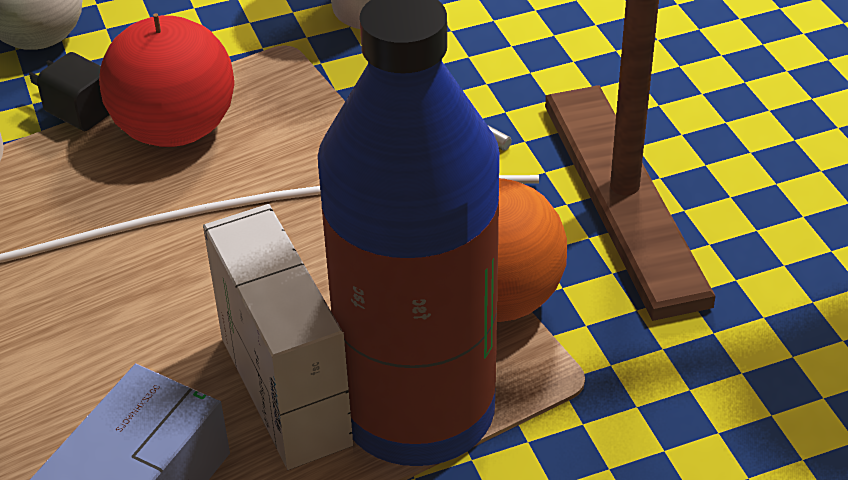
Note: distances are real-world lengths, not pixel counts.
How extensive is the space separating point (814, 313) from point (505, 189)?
15.7 cm

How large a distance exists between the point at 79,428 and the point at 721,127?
1.221 feet

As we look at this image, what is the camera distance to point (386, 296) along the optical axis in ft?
1.887

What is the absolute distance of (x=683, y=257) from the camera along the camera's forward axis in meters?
0.717

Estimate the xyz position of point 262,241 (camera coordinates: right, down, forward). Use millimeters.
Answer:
(-67, 1, 640)

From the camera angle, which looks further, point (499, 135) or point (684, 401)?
point (499, 135)

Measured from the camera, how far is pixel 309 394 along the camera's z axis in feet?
2.028

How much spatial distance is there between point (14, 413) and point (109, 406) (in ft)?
0.224

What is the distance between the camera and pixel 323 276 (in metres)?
0.726

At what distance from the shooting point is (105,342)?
699 mm

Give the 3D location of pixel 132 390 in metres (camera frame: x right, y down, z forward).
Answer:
(-0.120, 0.062, 0.631)

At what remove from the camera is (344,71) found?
2.765 feet

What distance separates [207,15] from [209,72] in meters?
0.130

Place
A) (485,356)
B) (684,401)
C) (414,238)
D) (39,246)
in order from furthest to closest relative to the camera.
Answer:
(39,246) > (684,401) > (485,356) > (414,238)

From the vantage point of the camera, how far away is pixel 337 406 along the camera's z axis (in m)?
0.631

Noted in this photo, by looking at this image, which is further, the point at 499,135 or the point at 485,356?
the point at 499,135

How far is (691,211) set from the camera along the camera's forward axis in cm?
75.7
